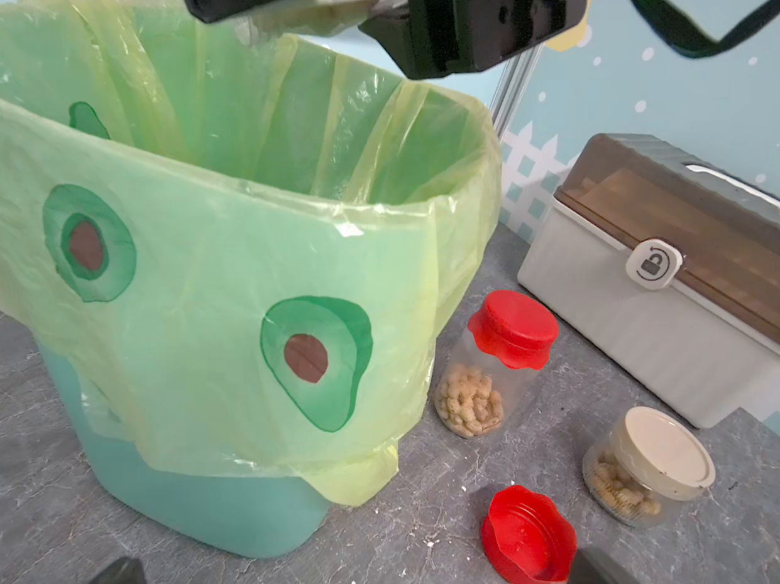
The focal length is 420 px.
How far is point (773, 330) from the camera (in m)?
0.44
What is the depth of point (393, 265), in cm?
12.6
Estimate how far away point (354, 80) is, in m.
0.28
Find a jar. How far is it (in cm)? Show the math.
Location: (499, 355)
Edges: (451, 430), (534, 300)
Size in pixels = √((534 − 451)² + (430 − 300)²) = 154 px
True size ≈ 13.7 cm
Depth = focal length × true size / size in pixels = 420 × 13.7 / 154 = 37.4 cm
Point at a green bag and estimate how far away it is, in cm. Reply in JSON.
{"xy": [231, 208], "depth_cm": 11.4}
